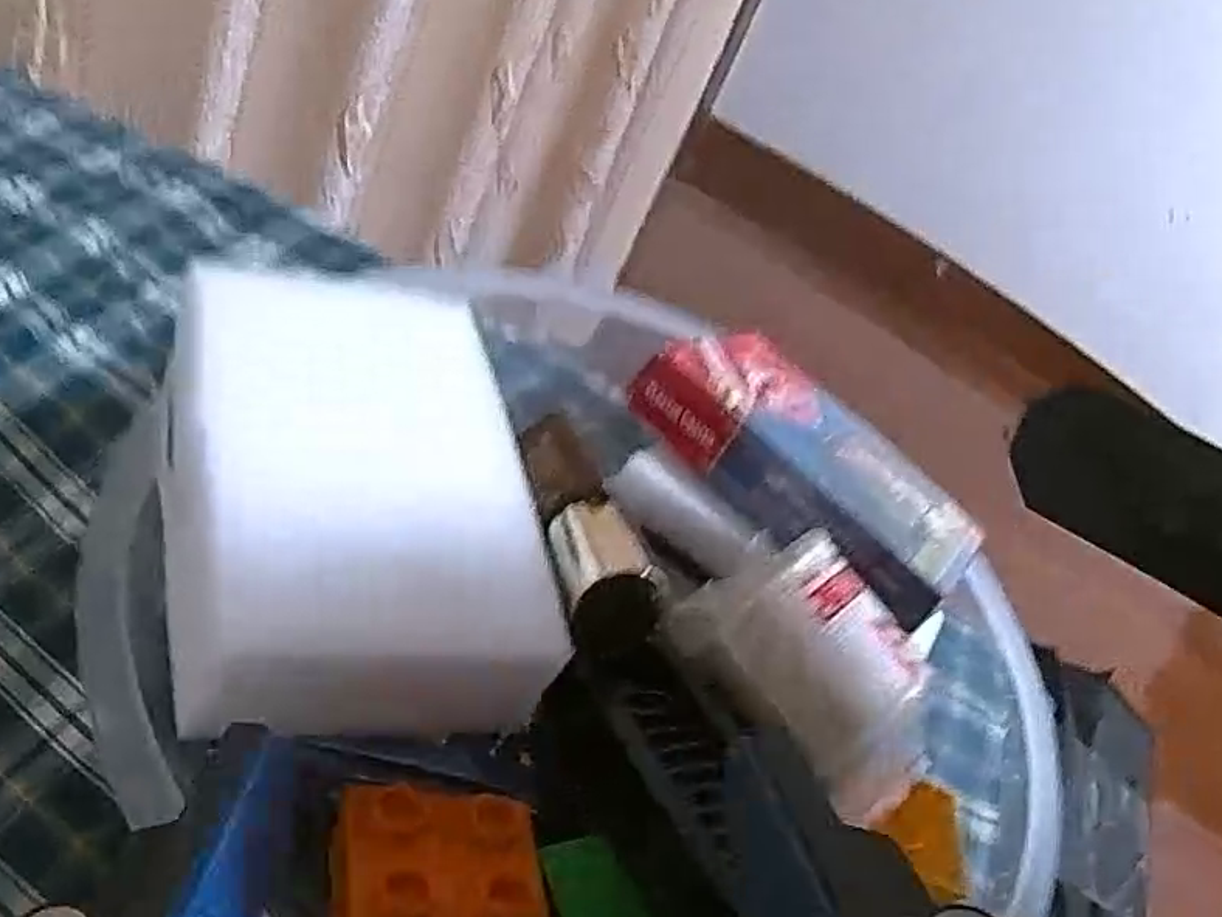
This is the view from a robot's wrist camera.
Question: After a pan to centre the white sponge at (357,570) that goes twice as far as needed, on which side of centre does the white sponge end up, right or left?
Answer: right

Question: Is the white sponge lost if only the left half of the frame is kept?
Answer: no

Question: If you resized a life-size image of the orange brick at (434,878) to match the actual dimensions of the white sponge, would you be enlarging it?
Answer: yes

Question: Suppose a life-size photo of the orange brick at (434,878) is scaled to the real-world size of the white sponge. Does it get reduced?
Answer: no

